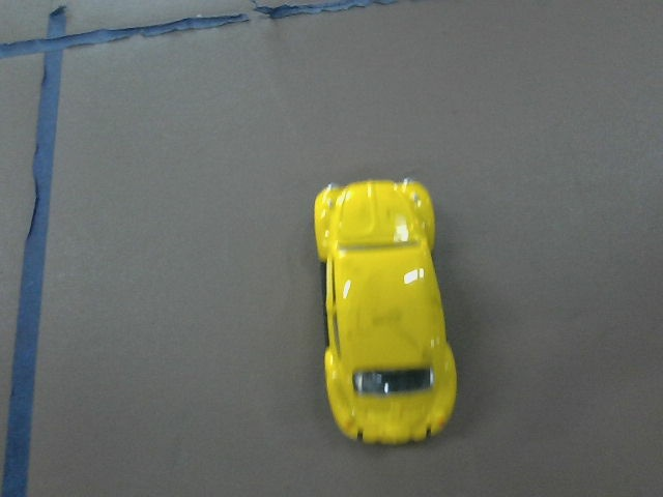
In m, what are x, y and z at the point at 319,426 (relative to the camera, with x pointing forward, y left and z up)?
(0.187, 0.005, -0.068)

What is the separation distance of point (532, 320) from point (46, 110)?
0.25 metres

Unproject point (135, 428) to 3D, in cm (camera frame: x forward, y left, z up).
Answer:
(19.1, 7.8, -7.0)

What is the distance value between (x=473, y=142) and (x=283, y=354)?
0.423 ft

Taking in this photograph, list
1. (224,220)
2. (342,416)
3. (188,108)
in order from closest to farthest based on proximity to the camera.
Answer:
(342,416), (224,220), (188,108)

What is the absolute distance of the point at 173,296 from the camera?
0.21 meters

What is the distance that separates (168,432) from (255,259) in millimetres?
78

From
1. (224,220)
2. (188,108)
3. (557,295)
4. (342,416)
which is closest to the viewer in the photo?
(342,416)

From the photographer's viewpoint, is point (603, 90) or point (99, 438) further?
point (603, 90)

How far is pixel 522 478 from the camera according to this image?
0.578ft

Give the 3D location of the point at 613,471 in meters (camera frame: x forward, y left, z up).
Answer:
(0.175, -0.103, -0.081)

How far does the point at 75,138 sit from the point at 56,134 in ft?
0.04

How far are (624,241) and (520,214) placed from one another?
0.04 m

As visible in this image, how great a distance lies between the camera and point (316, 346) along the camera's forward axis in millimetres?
197

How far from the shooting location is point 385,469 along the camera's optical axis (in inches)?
7.10

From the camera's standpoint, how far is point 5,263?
0.716ft

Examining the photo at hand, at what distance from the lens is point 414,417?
0.17m

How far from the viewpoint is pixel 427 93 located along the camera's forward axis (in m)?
0.23

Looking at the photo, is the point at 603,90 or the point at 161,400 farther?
the point at 603,90

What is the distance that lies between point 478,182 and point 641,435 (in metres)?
0.12

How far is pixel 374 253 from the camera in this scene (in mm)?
183

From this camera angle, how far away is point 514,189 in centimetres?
21.4

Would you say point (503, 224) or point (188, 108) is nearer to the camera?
point (503, 224)
